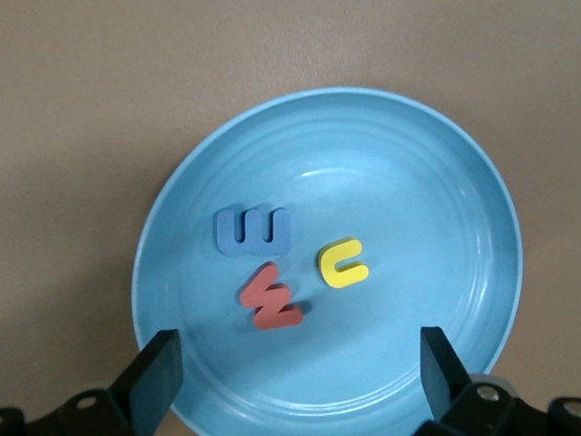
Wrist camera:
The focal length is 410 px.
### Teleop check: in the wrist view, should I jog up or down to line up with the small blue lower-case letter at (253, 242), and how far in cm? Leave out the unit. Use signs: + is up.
+2.7

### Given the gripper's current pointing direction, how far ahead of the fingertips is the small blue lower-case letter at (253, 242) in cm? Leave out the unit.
4.1

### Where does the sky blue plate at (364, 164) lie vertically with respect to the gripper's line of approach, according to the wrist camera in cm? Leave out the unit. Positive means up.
+6.5

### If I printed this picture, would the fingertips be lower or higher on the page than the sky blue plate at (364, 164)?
lower

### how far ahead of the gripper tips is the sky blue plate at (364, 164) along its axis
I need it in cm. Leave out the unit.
5.6

